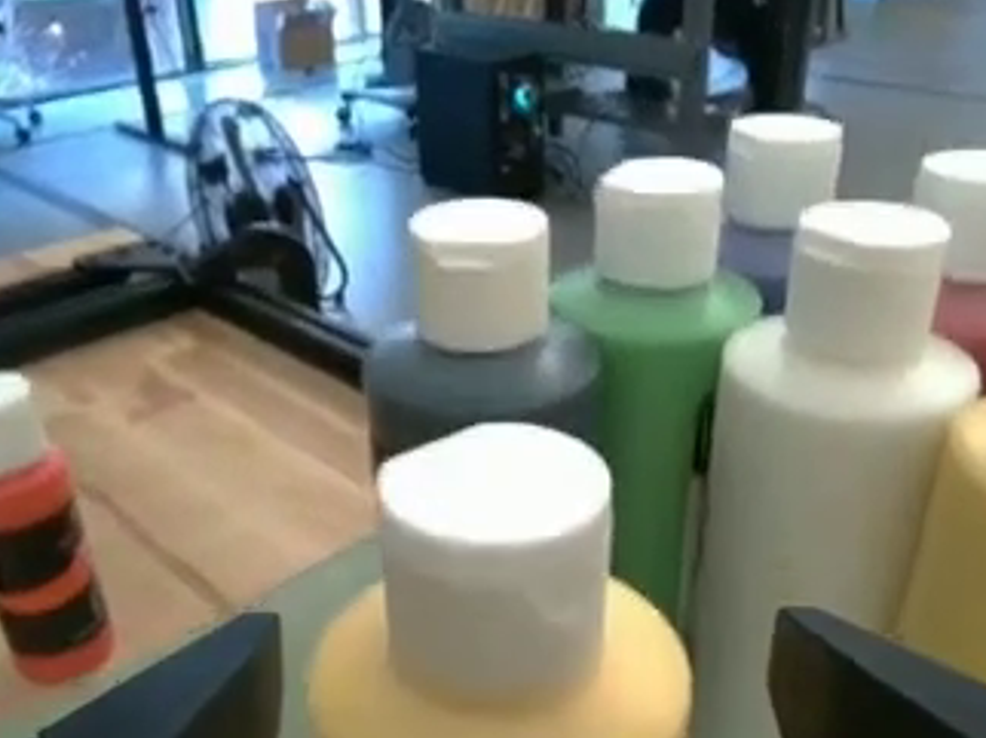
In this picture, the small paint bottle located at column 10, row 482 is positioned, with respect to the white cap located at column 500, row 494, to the left.
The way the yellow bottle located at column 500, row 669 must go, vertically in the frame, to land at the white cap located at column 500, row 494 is up.
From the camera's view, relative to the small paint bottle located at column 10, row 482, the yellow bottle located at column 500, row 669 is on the right.
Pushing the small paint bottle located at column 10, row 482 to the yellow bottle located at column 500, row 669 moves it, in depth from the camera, closer
